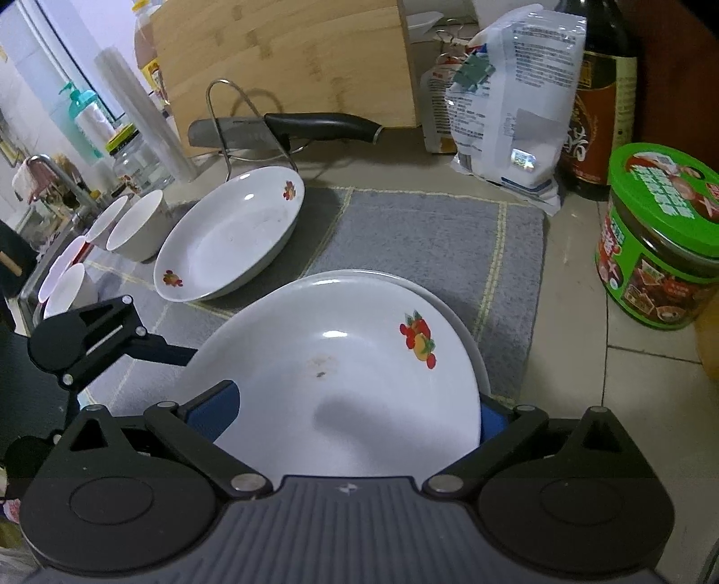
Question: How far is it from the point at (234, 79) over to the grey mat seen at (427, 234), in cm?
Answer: Roughly 28.6 cm in a straight line.

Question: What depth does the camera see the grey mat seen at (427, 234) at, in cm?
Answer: That's 25.0 cm.

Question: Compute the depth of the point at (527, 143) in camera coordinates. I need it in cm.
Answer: I'd say 19.9 cm.

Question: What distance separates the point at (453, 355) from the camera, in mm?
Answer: Its depth is about 130 mm.

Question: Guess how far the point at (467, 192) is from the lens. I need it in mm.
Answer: That's 261 mm.

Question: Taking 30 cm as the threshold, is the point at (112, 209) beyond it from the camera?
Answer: yes

